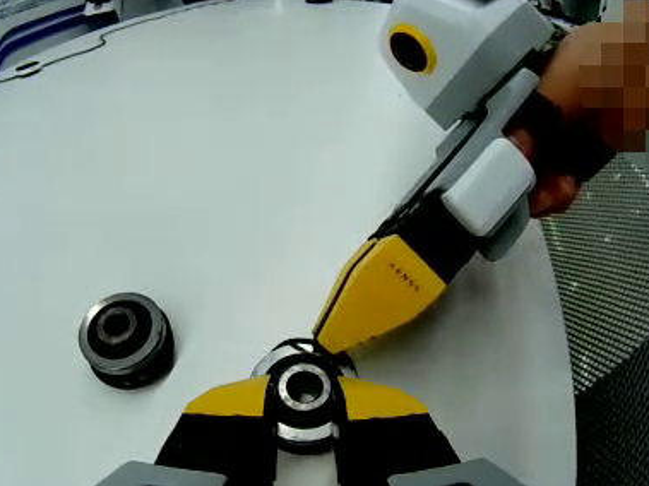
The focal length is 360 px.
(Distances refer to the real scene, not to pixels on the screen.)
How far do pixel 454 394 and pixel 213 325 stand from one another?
11.6cm

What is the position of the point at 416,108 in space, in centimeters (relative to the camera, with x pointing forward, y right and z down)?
(37.1, 10.3, -14.5)

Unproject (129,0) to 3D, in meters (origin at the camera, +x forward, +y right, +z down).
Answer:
(1.071, -0.780, -0.971)

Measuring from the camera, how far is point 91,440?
114 mm

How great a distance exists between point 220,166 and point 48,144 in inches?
8.56

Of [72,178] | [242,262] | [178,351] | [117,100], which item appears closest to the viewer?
[178,351]

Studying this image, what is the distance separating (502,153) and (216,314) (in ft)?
0.470

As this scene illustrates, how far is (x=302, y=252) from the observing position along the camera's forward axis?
0.204m

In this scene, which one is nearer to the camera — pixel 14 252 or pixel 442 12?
pixel 442 12

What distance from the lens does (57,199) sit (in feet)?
0.745

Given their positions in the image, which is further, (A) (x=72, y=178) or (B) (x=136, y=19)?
(B) (x=136, y=19)

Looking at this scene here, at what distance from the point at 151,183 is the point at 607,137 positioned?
0.960 ft

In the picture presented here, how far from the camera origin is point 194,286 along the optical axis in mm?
181

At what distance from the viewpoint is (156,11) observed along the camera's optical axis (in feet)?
4.016

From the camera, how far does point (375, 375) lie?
0.497ft

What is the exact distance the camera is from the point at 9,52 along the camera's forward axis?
4.282 feet

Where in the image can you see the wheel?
(303, 389)

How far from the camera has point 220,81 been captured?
0.420 meters
